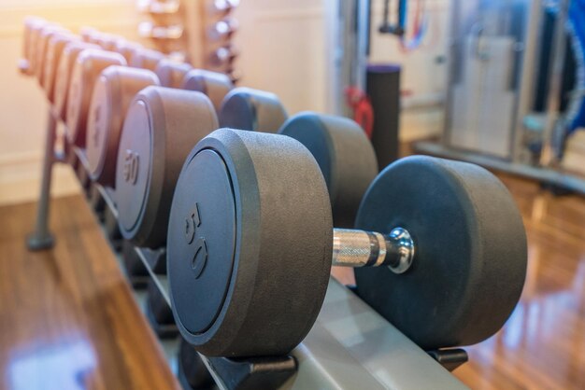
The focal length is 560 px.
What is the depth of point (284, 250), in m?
0.583
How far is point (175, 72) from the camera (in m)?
1.174
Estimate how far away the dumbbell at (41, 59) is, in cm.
184.2
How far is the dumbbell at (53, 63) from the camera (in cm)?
162.9
